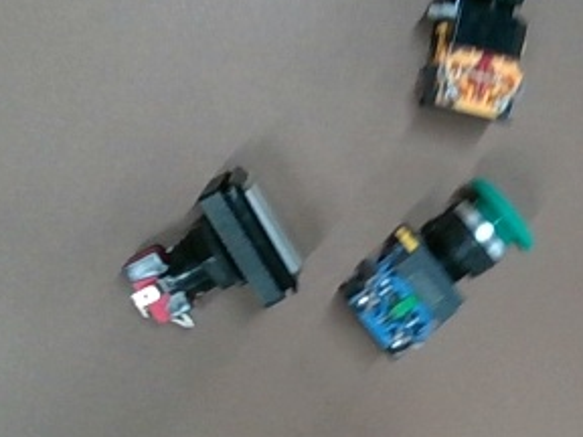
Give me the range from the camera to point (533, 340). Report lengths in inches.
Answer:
14.0 inches from the camera.
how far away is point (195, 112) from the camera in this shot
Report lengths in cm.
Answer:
32.1 centimetres from the camera.
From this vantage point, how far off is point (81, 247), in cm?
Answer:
Roughly 32.5 centimetres from the viewpoint.
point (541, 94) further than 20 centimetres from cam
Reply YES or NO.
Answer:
YES
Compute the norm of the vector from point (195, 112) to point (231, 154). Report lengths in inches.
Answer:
Roughly 0.9 inches in a straight line.
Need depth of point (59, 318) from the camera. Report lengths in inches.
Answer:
The depth is 13.0 inches.
